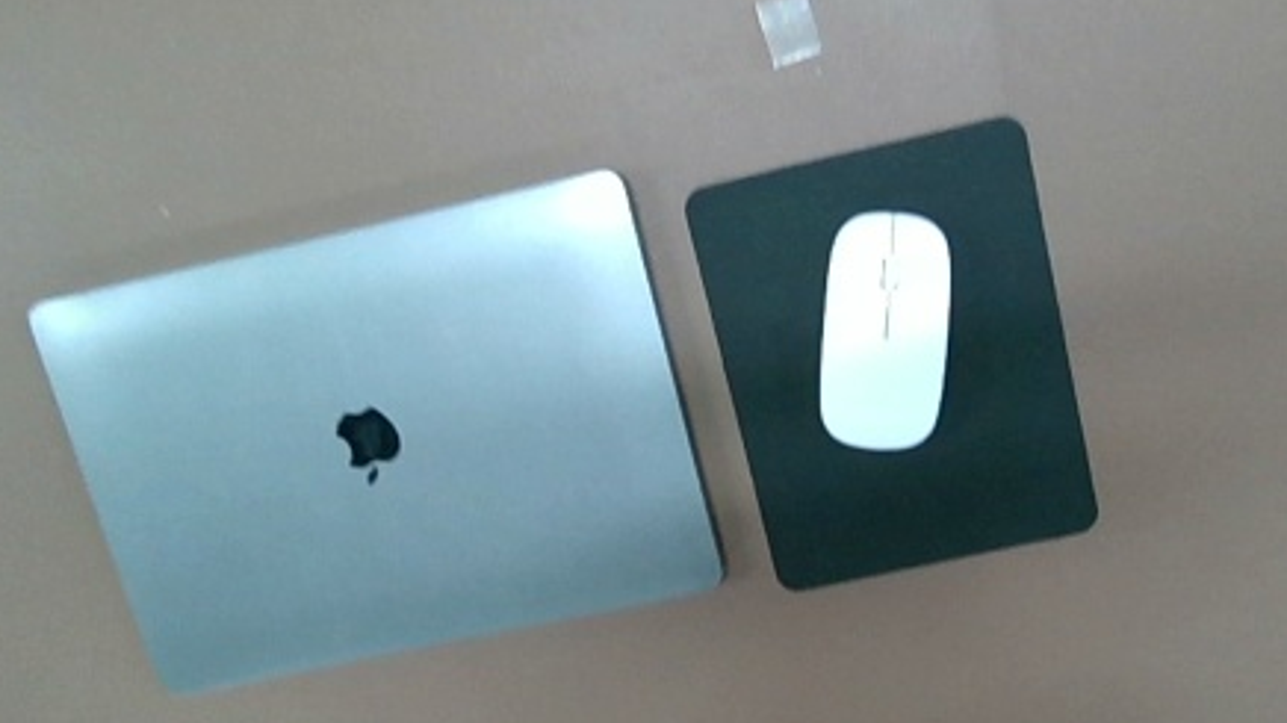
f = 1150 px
> Depth estimate for the silver laptop, please.
56.0 centimeters
> In person, which is bigger, the white mouse or the silver laptop?
The silver laptop
> Tell me if the white mouse would slide into a 9.9 centimeters opening without touching the sides.
Yes
> In the actual world, the silver laptop @ x=399, y=435 is how far from the white mouse @ x=889, y=264?
25.3 centimeters
> Estimate how far from the lens the white mouse is.
53.5 centimeters
> Hey, how wide's the silver laptop?
21.1 centimeters
